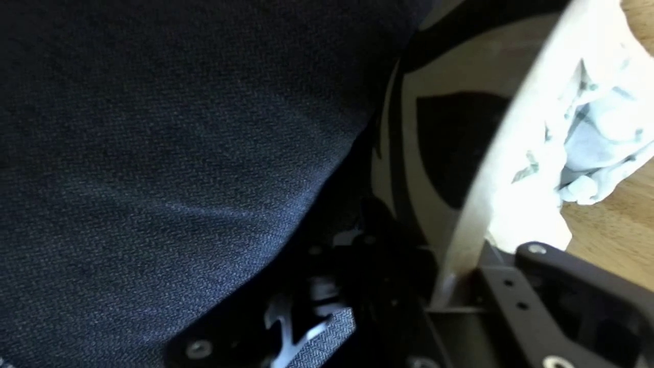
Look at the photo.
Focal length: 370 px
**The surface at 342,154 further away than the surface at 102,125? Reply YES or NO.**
YES.

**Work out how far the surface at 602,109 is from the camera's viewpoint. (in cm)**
21.5

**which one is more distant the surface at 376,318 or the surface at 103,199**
surface at 103,199

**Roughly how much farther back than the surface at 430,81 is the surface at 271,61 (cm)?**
9.7

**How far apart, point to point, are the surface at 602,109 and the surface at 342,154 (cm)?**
15.8

